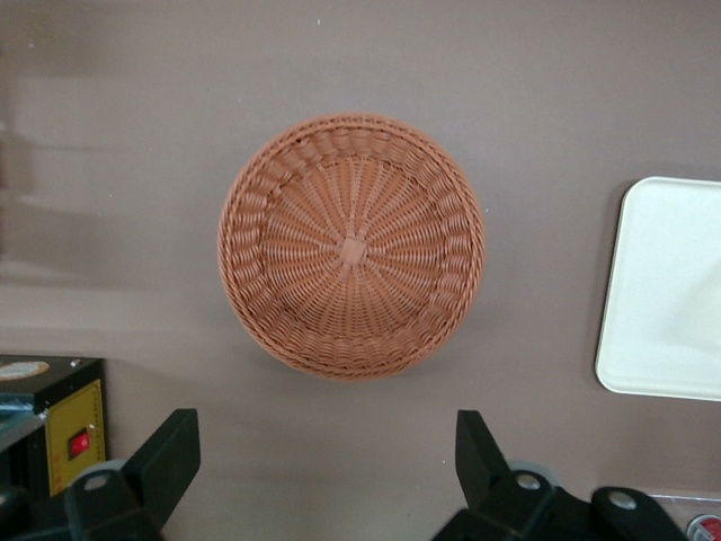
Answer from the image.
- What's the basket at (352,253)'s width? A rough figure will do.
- Roughly 11 inches
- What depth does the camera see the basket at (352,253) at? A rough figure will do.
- Roughly 20 inches
